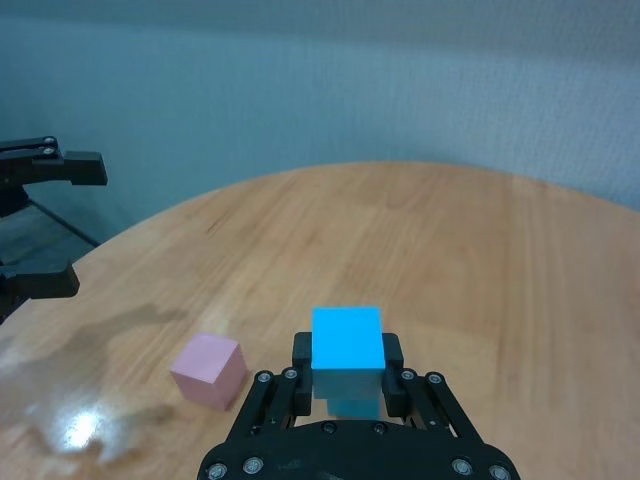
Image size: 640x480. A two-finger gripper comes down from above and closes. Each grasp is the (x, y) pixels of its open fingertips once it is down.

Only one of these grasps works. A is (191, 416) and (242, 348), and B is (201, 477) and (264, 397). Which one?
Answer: A

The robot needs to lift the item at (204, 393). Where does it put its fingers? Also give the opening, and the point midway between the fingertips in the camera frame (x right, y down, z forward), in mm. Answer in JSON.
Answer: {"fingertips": [[160, 396], [263, 363]], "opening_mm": 64, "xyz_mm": [-66, 85, 244]}

